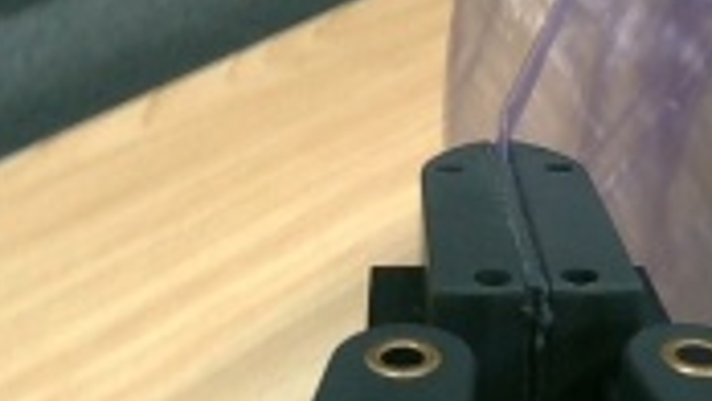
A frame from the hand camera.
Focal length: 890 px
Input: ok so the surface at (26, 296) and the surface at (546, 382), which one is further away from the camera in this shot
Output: I'd go with the surface at (26, 296).
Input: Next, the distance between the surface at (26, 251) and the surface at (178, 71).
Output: Roughly 47.2 inches.
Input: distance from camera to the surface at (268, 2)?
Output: Roughly 63.8 inches from the viewpoint.
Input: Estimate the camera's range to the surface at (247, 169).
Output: It's about 13.8 inches away.
